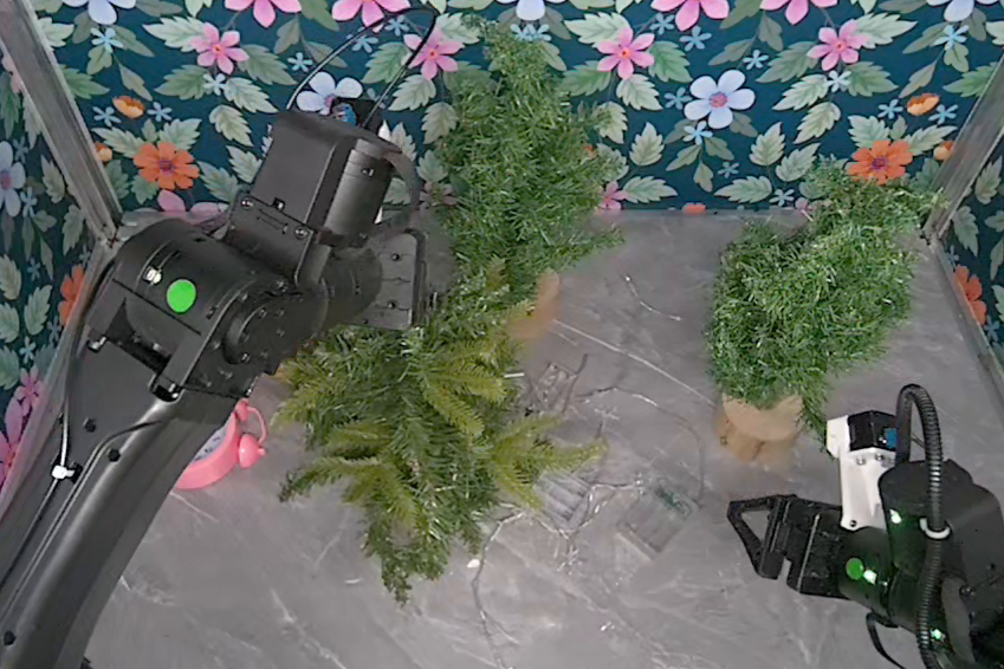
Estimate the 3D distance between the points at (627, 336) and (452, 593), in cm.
39.5
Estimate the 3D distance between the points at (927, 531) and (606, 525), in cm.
43.8
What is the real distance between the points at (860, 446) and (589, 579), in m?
0.344
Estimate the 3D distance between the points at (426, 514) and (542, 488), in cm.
27.2
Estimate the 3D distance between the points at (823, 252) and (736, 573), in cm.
37.8
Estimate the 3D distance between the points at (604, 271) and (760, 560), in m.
0.547
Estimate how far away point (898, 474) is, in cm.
59.1
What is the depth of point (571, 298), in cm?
113.3
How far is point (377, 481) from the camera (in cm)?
72.5
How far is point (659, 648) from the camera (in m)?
0.859
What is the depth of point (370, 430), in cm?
79.6
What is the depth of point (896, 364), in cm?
107.6
